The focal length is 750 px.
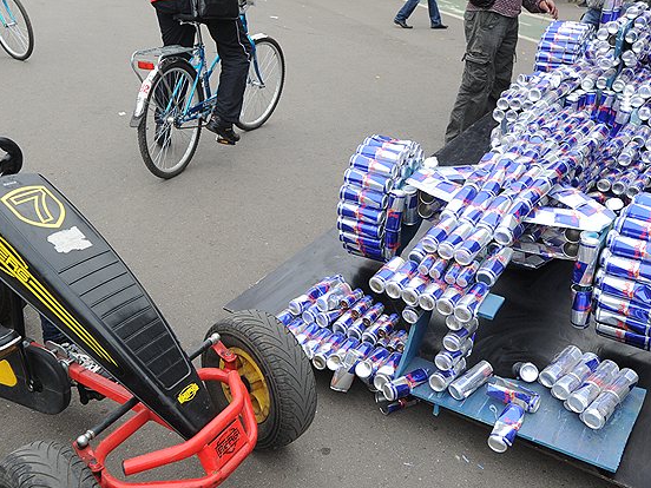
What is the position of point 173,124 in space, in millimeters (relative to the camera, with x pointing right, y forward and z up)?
(-1039, 5130, 821)

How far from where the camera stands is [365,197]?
3.14 metres

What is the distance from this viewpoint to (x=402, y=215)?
10.6 feet

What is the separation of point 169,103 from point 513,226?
299cm

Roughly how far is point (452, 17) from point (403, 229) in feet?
30.1

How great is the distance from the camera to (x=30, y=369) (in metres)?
2.46

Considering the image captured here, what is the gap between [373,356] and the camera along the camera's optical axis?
9.72ft

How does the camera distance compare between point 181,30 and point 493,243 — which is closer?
point 493,243

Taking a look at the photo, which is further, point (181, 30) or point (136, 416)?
point (181, 30)

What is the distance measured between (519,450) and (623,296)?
2.25 feet

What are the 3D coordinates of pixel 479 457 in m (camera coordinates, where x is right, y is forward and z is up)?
(0.57, 2.77, -0.79)

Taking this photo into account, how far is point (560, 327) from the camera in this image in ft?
10.9

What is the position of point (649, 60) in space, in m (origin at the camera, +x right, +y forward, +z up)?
(1.79, 4.16, 1.01)

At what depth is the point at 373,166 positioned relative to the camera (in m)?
3.13

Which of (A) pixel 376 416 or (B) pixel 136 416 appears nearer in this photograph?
(B) pixel 136 416

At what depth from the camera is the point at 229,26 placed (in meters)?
5.14

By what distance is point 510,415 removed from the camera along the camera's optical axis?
270 centimetres

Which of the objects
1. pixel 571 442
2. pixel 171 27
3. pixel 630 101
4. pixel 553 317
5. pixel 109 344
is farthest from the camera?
pixel 171 27

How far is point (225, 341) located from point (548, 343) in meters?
1.43

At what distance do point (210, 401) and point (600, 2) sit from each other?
146 inches

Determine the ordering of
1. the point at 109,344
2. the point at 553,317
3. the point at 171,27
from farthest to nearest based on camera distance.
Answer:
the point at 171,27
the point at 553,317
the point at 109,344

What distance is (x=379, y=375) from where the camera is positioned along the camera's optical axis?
288 centimetres

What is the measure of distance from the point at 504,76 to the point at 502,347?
10.5ft
